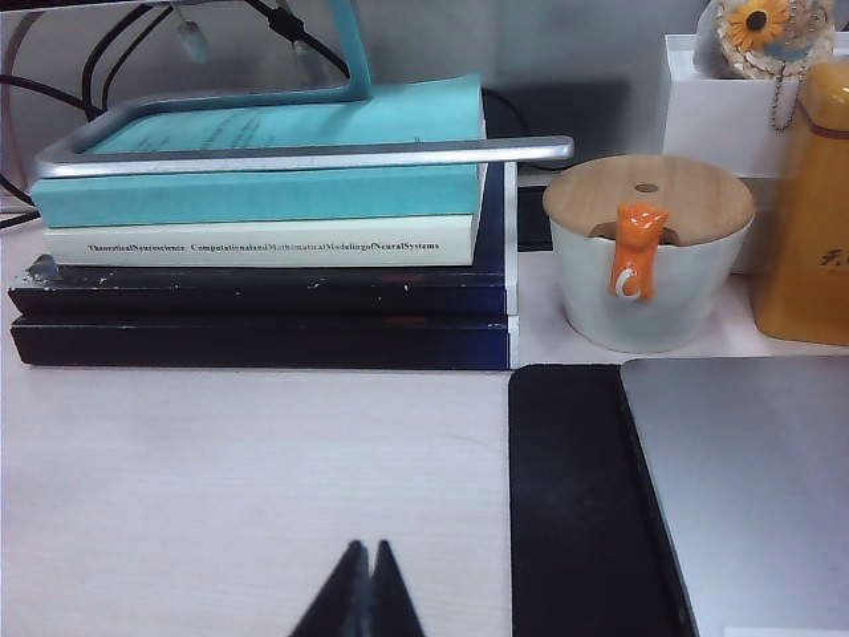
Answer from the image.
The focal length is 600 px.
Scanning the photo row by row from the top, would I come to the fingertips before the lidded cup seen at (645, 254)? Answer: no
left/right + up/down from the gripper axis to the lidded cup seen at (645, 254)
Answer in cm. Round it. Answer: 10 right, 4 down
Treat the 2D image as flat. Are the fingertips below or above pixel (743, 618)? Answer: above
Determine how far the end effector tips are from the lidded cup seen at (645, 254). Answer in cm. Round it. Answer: 22
